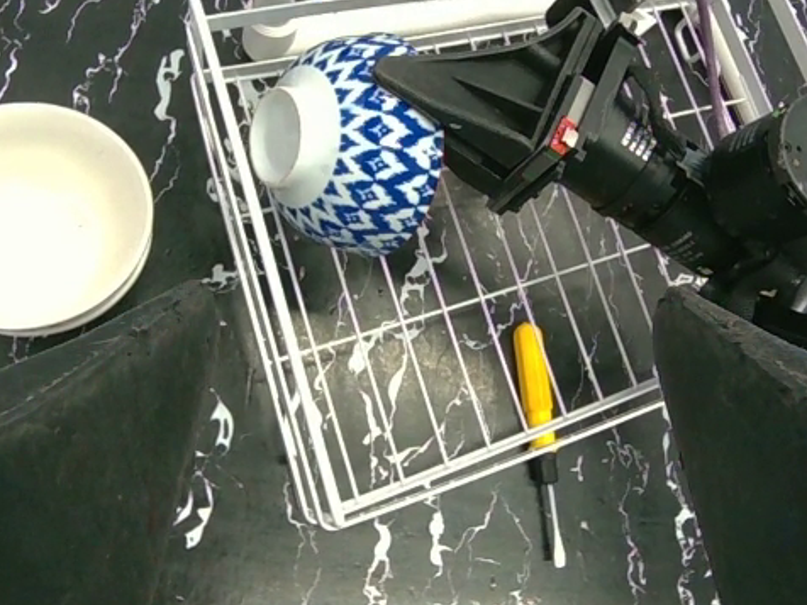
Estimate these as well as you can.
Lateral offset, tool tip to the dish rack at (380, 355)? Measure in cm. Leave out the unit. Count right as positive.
-4
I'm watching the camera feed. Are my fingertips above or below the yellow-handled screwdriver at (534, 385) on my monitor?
Above.
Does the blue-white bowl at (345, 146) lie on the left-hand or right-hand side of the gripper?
left
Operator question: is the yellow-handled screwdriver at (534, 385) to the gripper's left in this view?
No.
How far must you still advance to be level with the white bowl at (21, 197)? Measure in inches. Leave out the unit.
7
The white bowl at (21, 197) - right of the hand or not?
No.
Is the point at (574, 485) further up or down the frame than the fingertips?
Down.
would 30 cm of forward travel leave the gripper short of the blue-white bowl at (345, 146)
No.
